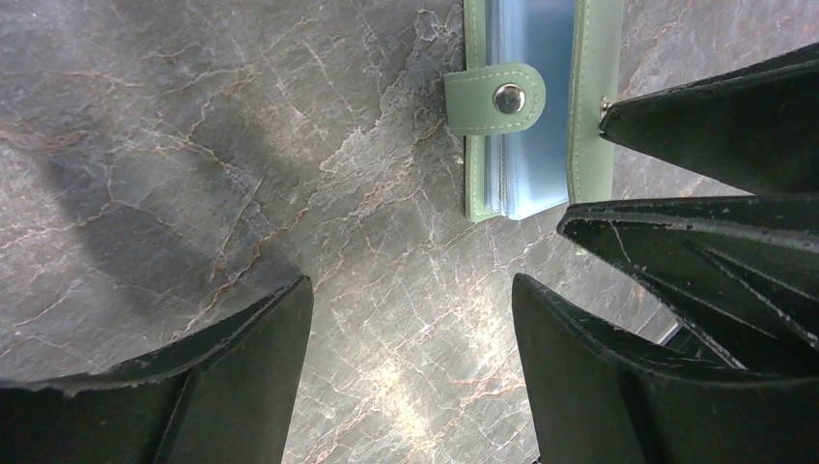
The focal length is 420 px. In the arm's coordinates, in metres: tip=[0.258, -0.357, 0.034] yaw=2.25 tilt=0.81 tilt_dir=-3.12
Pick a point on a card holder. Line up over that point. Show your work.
Card holder: at (524, 116)
Going straight down, the gripper lands at: (378, 266)
Error right in the picture ≈ 0.029 m
Error up in the picture ≈ 0.058 m
Picture right, in the arm's axes = (cos(yaw), sin(yaw)) = (cos(2.25), sin(2.25)) = (-0.628, 0.778)
Picture up, in the arm's axes = (-sin(yaw), cos(yaw)) = (-0.778, -0.628)
Move = error right · picture right + error up · picture up = 0.029 · (-0.628, 0.778) + 0.058 · (-0.778, -0.628) = (-0.063, -0.014) m
Target = tip + move = (0.258, -0.357) + (-0.063, -0.014) = (0.195, -0.371) m
Distance to move = √((-0.063)² + (-0.014)²) = 0.065 m
Lined up already (within 0.02 m)? 0.065 ≥ 0.02, so no
